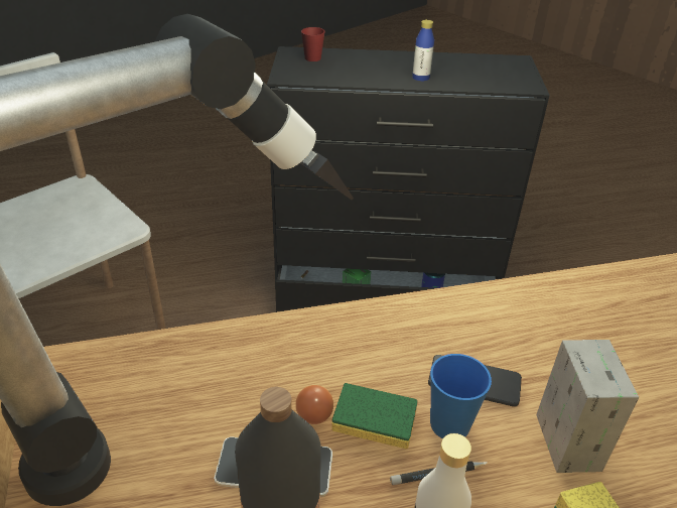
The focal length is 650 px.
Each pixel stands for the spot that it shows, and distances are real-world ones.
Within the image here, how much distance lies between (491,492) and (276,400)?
42.7cm

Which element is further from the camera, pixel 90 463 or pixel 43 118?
pixel 90 463

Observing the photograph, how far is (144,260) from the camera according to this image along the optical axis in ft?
6.12

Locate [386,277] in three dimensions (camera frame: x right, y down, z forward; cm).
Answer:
(17.4, 8.6, 238.4)

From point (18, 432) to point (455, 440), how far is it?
1.719ft

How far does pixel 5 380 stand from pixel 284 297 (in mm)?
1461

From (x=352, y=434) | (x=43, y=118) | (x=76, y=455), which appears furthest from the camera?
(x=352, y=434)

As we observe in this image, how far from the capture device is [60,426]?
2.576 feet

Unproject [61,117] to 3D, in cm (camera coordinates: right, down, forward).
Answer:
(-27.3, -13.5, 64.0)

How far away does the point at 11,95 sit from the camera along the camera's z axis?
60.0cm

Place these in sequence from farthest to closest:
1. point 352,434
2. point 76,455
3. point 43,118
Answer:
point 352,434
point 76,455
point 43,118

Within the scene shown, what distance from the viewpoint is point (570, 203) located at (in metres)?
2.82

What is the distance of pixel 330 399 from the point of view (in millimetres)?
955

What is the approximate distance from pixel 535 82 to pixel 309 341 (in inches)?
44.69

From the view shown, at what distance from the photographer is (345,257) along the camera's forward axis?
7.028 ft

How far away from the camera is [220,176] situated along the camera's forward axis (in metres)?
2.90

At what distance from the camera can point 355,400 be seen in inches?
38.46

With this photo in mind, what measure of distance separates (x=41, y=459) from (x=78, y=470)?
8.0 centimetres

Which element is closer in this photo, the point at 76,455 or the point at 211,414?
the point at 76,455

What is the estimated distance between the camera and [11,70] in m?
1.73

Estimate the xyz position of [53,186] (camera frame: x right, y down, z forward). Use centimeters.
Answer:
(-87.1, -20.5, 198.0)

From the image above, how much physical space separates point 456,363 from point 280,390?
1.299 feet

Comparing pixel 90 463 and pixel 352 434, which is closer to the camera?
pixel 90 463
